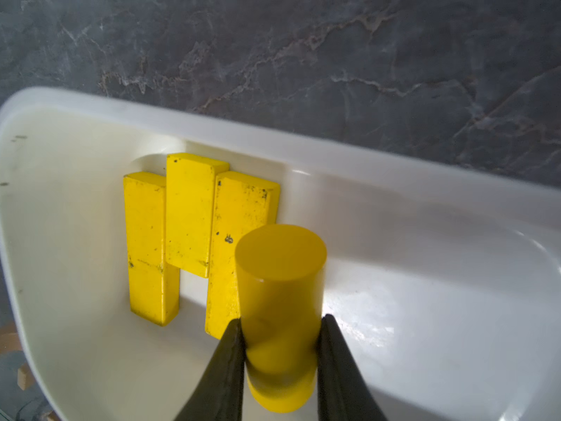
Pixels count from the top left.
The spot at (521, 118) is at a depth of 0.086 metres.
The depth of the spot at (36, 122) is 0.082 metres.
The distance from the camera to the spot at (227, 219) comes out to 0.117 metres.
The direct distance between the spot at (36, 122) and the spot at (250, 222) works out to 0.086 metres.
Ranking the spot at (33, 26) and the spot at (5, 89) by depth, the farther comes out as the spot at (5, 89).
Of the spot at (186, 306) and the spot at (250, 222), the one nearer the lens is the spot at (250, 222).
